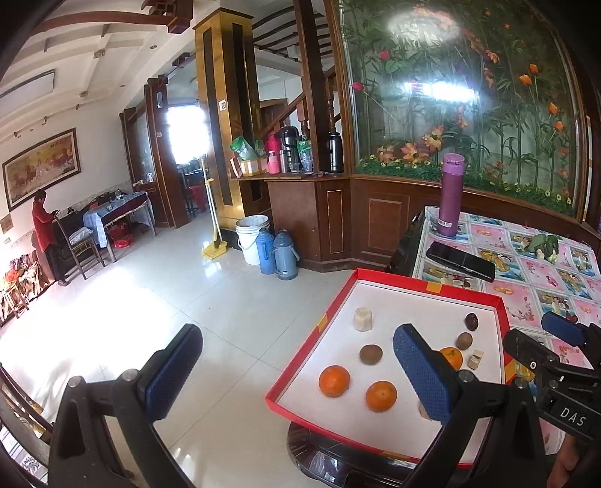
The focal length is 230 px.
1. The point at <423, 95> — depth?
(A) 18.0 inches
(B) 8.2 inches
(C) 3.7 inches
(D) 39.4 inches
(D)
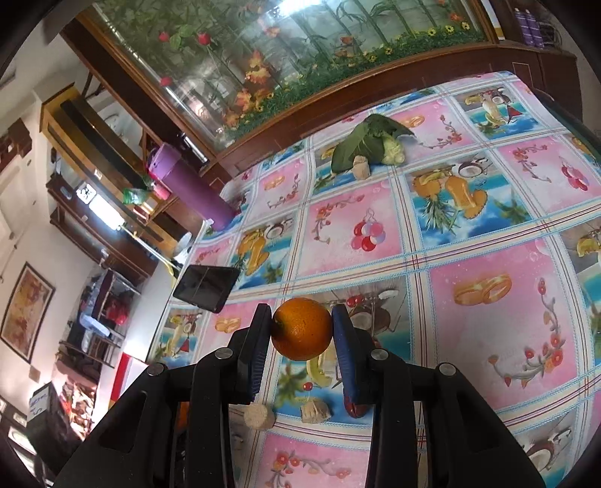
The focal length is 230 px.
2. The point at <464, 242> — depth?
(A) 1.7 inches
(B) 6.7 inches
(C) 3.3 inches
(B)
